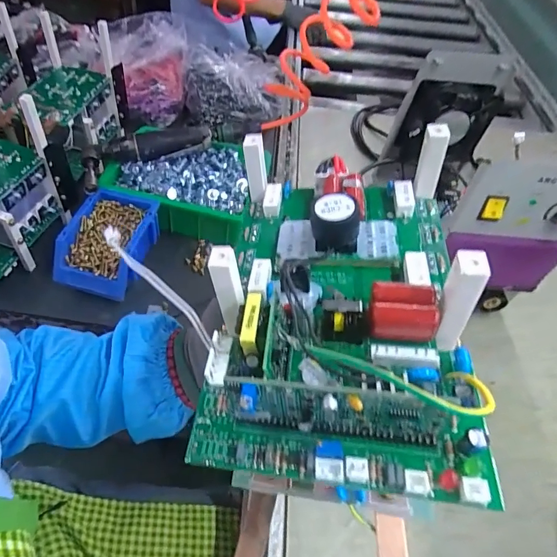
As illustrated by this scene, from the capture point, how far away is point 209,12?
3.924 feet

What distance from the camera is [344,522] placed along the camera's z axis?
0.444 meters

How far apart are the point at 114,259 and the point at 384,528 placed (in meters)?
0.437

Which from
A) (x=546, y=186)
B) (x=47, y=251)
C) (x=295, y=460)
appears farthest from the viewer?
(x=47, y=251)

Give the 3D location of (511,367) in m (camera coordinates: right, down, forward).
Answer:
(0.302, 0.117, 0.591)

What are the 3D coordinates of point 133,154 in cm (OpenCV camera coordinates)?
(-23.7, -20.2, 62.5)

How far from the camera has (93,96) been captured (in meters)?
0.630

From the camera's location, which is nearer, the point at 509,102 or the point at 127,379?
the point at 127,379

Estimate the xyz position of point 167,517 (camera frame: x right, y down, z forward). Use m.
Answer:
(-0.140, 0.294, 0.493)

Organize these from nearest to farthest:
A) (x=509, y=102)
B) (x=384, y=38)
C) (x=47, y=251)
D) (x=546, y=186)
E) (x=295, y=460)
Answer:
1. (x=295, y=460)
2. (x=546, y=186)
3. (x=47, y=251)
4. (x=509, y=102)
5. (x=384, y=38)

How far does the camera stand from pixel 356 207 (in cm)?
21.7

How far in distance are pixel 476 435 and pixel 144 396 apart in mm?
248

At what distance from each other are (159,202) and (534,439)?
1.868 ft

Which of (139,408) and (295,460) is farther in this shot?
(139,408)

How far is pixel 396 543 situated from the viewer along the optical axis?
0.769ft

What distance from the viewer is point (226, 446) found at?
0.563ft

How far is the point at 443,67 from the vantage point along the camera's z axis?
64.7 centimetres

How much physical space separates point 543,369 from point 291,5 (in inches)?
47.68

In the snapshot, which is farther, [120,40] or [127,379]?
[120,40]

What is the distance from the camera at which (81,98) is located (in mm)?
603

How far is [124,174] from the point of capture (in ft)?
2.027

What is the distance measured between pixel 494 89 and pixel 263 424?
697 mm

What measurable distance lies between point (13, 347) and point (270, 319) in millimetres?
286
